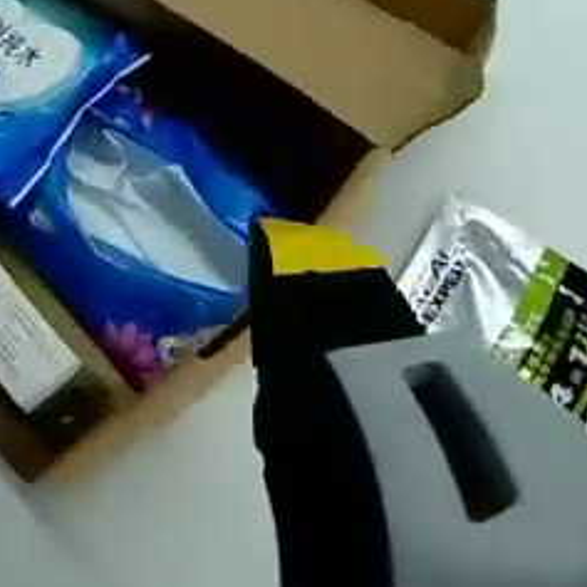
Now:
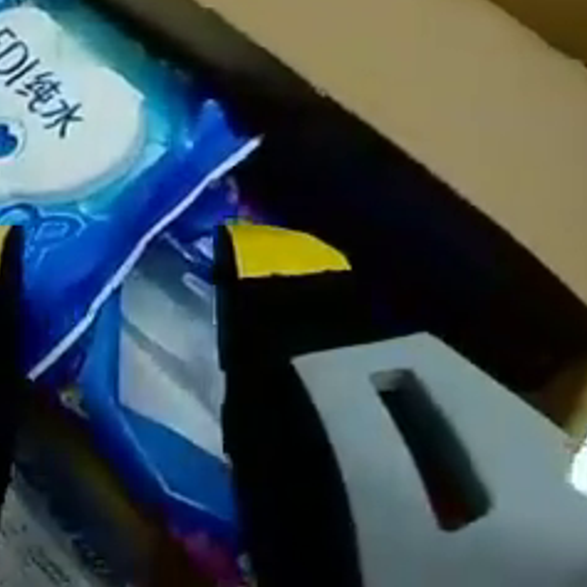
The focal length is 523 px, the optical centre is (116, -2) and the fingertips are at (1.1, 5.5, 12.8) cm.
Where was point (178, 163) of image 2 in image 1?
[101, 73]
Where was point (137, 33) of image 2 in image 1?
[79, 3]
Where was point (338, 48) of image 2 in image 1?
[229, 13]
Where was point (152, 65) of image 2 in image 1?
[87, 21]
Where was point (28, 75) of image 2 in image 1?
[4, 35]
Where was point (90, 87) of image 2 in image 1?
[46, 38]
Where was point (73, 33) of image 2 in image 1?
[34, 8]
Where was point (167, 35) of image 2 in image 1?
[100, 4]
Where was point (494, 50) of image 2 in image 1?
[345, 17]
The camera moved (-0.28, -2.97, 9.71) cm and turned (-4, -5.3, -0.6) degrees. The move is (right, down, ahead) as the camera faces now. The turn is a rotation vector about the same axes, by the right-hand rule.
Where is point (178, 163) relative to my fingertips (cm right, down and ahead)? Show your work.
In image 1: (101, 73)
Lens distortion: small
With the camera's turn undone = (101, 73) rotated by (4, 5.3, 0.6) degrees = (149, 36)
Shift in y = 36 - 163 = -127 px
Pixels from centre = 36 - (-2) = 38 px
Depth = (focal length * move down - pixels from centre * move ahead) / shift = (523 * (-2.97) - 38 * 9.71) / (-127) = (-1553.31 - 368.98) / (-127) = -1922.29 / (-127) = 15.1 cm
Right of the camera ~ 1.8 cm
Down from the camera ~ 5.0 cm
Offset = (right, down, depth) - fingertips = (1.8, 5.0, 15.1) - (1.1, 5.5, 12.8) = (0.7, -0.5, 2.3) cm
Between the fingers? no
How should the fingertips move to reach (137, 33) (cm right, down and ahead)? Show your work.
In image 1: (79, 3)
Lens distortion: small
With the camera's turn undone = (79, 3) rotated by (4, 5.3, 0.6) degrees = (128, -34)
Shift in y = -34 - 33 = -67 px
Pixels from centre = -34 - (-2) = -32 px
Depth = (focal length * move down - pixels from centre * move ahead) / shift = (523 * (-2.97) - (-32) * 9.71) / (-67) = (-1553.31 - (-310.72)) / (-67) = -1242.59 / (-67) = 18.5 cm
Right of the camera = (x - centre x) * depth / focal length = (137 - 116) * 18.5 / 523 = 0.7 cm
Down from the camera = (y - centre y) * depth / focal length = (33 - (-2)) * 18.5 / 523 = 1.2 cm
Offset = (right, down, depth) - fingertips = (0.7, 1.2, 18.5) - (1.1, 5.5, 12.8) = (-0.4, -4.3, 5.7) cm
Between the fingers? no
